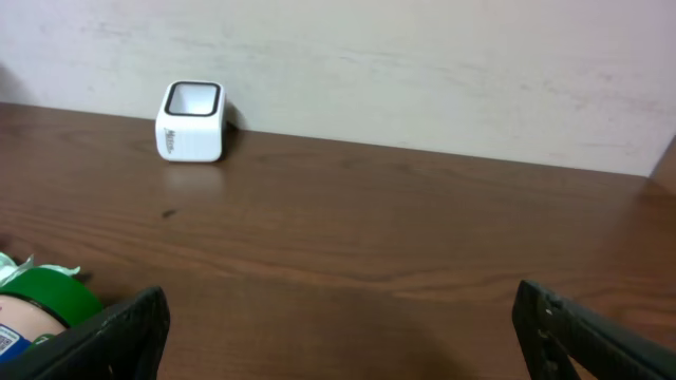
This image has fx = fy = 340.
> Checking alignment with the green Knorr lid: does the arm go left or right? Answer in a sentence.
Pretty sure it's left.
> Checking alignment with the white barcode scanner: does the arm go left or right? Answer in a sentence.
Pretty sure it's left.
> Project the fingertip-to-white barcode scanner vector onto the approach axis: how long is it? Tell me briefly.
15.3 inches along the approach axis.
